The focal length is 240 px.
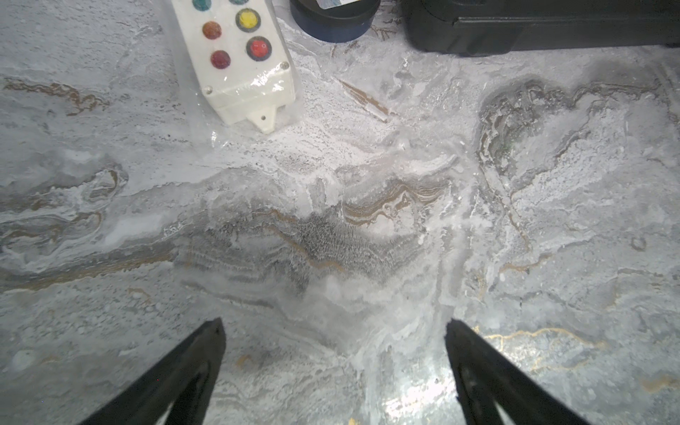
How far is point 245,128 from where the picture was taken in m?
0.179

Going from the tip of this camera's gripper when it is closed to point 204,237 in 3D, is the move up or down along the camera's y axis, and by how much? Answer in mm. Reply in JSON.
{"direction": "up", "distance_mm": 28}

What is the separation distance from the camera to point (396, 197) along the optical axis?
0.177 m

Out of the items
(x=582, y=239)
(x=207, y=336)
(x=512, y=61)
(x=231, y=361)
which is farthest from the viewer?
(x=512, y=61)

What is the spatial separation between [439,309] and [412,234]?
50 millimetres

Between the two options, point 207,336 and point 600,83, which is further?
point 600,83

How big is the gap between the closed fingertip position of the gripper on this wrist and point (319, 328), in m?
0.063

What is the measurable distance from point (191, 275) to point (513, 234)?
228 millimetres

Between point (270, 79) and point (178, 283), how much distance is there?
0.438 feet

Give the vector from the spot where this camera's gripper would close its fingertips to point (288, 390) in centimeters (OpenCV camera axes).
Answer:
(-2.8, 5.6, 4.7)

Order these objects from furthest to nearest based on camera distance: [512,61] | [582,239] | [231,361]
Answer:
[512,61] > [582,239] > [231,361]

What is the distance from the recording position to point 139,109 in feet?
0.572

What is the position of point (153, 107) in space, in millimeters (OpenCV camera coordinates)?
(-134, -65, 176)

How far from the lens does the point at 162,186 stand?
0.534 feet

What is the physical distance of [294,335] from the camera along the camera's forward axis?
0.490ft

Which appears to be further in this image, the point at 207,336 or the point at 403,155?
the point at 403,155

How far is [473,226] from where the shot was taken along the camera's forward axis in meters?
0.177

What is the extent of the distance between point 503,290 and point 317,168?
0.156 m

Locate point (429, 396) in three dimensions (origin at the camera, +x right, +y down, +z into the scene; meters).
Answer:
(0.059, 0.114, 0.149)

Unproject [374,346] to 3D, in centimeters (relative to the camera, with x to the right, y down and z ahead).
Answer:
(2.5, 8.7, 15.2)

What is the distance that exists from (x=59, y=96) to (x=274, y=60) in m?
0.162

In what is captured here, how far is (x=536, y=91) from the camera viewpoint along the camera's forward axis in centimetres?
21.3

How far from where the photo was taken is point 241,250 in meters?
0.158

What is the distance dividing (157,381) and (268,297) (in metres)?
0.090

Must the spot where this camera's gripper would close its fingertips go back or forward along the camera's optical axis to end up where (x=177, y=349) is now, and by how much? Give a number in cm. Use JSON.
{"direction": "back", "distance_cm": 2.0}

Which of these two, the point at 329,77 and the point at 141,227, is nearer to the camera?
the point at 141,227

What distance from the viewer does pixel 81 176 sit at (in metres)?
0.159
